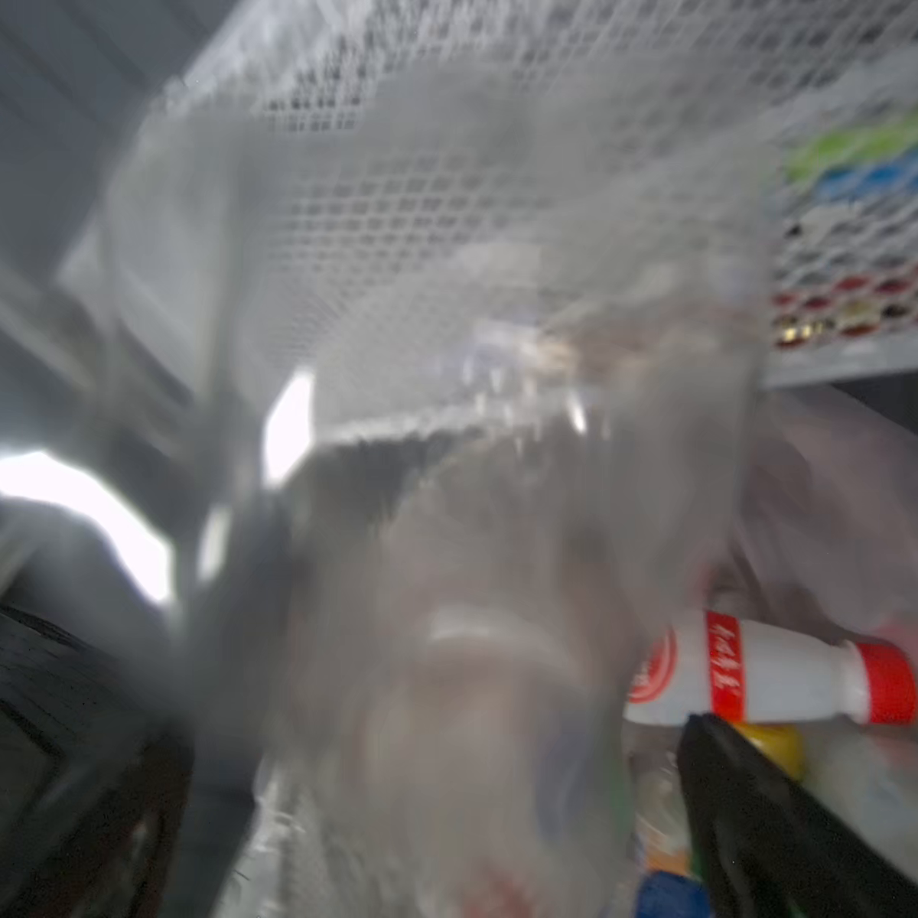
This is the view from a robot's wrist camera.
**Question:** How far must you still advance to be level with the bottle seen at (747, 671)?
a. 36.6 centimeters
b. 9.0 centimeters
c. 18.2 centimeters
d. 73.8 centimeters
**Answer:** b

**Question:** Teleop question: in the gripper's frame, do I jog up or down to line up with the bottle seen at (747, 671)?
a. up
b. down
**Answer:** b

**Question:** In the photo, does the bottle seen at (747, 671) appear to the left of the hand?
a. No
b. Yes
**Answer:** a

